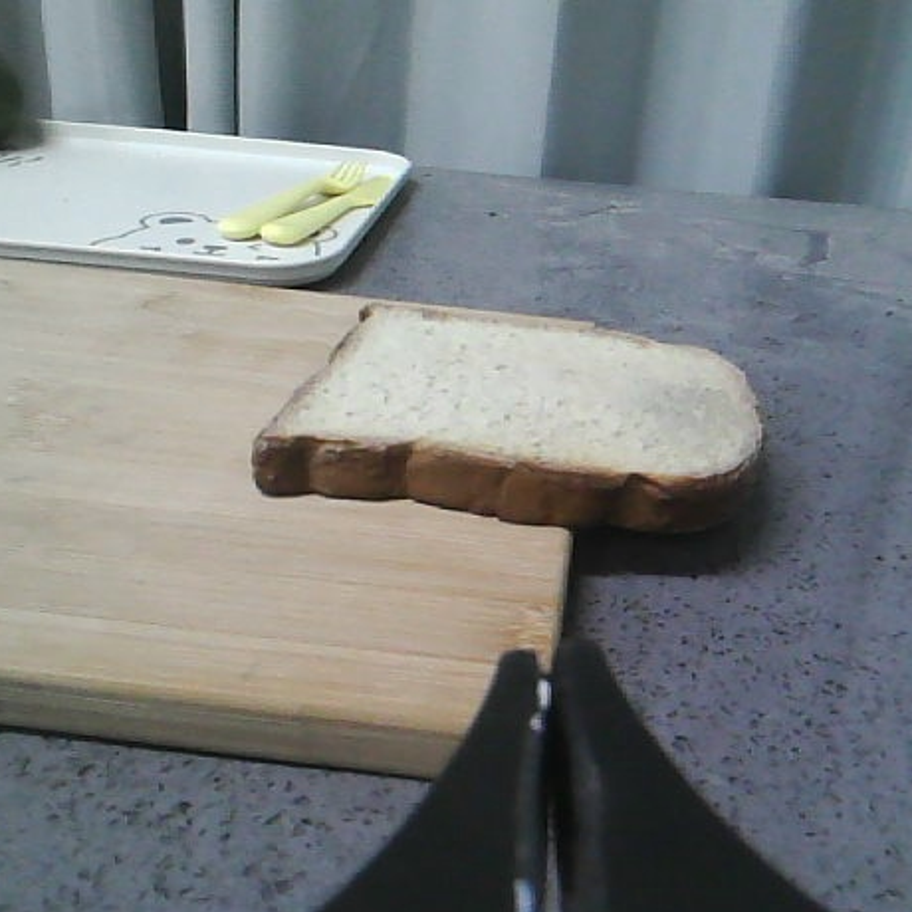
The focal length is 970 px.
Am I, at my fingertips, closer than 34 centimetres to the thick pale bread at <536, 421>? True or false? true
